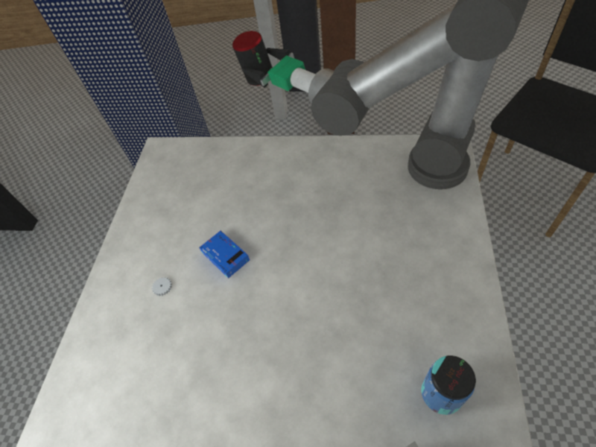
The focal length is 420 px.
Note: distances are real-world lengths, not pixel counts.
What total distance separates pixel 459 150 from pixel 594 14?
1.208 meters

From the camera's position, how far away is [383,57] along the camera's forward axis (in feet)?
2.585

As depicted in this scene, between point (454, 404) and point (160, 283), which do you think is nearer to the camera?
point (454, 404)

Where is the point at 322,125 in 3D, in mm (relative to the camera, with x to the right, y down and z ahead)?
(53, -209, 899)

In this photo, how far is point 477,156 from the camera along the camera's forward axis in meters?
2.253

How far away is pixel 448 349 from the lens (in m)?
0.775

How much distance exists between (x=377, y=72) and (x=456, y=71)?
0.468 feet

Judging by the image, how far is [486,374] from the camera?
0.743 metres

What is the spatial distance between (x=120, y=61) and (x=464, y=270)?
1.402m

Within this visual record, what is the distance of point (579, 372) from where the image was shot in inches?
62.20

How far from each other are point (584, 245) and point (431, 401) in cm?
161.0

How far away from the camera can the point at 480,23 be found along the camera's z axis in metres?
0.671

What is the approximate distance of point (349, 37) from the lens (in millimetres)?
1961

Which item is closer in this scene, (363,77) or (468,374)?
(468,374)

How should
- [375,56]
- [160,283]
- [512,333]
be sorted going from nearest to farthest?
[375,56]
[160,283]
[512,333]

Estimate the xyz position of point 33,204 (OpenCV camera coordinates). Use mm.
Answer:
(-1485, -107, 2375)

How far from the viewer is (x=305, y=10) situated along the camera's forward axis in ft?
7.498
